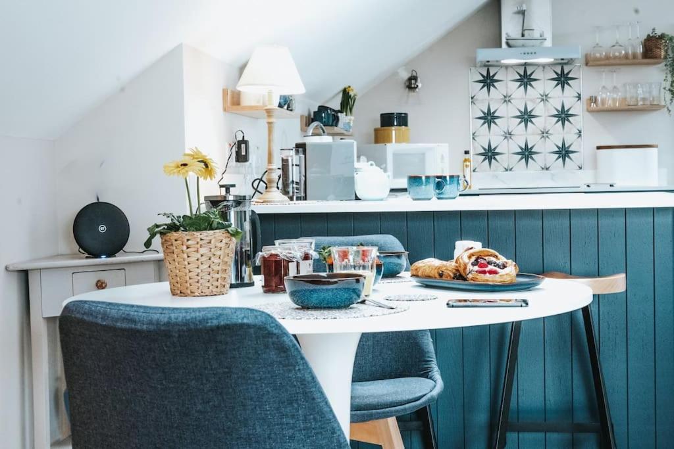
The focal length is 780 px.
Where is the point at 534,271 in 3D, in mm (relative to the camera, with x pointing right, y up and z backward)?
(720, -173, -2850)

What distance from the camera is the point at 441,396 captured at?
9.32 feet

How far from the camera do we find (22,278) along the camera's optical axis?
2775mm

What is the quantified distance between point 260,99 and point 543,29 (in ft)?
11.3

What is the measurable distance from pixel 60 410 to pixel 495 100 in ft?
15.5

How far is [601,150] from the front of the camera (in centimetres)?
645

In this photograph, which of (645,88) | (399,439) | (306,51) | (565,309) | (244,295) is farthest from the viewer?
(645,88)

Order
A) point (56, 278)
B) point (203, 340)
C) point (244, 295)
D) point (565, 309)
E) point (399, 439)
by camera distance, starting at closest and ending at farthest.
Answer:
point (203, 340)
point (565, 309)
point (244, 295)
point (399, 439)
point (56, 278)

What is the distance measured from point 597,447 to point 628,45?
467cm

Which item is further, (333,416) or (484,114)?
(484,114)

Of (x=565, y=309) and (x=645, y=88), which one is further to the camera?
(x=645, y=88)

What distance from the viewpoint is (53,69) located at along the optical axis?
262 cm

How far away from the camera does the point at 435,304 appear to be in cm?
155

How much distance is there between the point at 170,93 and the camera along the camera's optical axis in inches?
125

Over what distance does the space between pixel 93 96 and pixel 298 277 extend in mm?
1818

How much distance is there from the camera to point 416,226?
115 inches

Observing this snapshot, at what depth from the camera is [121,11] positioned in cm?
259

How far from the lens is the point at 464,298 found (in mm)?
1619

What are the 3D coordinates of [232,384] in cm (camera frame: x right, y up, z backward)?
(-13, -20, -98)

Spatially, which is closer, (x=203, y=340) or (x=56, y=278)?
(x=203, y=340)

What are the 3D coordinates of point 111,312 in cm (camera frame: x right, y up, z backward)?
(-30, -12, -102)

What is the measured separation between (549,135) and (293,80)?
12.5ft

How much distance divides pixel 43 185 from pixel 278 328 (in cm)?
234
